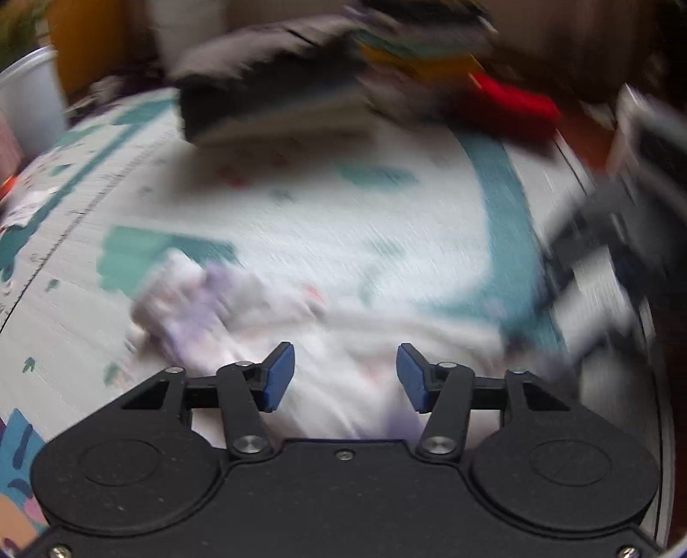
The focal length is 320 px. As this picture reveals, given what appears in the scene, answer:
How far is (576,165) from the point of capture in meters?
0.42

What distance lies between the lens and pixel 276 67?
0.35 m

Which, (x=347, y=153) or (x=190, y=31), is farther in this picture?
(x=190, y=31)

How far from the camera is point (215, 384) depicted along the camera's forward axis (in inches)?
3.70

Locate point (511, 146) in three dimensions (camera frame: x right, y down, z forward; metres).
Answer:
(0.273, -0.216, 0.439)

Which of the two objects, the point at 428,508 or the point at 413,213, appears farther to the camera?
the point at 413,213

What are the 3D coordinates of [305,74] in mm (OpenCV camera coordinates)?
(-55, -279, 370)

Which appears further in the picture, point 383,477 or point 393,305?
point 393,305

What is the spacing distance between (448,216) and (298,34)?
32.4 cm

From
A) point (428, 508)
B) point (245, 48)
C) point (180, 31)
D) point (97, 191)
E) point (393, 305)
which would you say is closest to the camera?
point (428, 508)

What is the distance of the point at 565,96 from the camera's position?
78.7cm

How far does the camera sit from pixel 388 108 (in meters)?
0.50

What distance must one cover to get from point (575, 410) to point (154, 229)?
1.391 ft

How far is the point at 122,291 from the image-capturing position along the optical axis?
285 mm

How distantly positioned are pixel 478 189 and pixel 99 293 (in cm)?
48.5

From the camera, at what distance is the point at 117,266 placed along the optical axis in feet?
1.01

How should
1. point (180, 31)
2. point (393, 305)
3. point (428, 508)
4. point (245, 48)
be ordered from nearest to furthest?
point (428, 508) < point (393, 305) < point (245, 48) < point (180, 31)

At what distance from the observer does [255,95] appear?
36.5 centimetres

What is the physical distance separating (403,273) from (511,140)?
1.188 ft

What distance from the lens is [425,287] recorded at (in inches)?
11.26

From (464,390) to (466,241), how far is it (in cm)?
26.5

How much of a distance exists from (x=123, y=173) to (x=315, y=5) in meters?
1.13

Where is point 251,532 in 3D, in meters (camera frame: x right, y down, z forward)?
(-0.016, 0.042, 0.039)
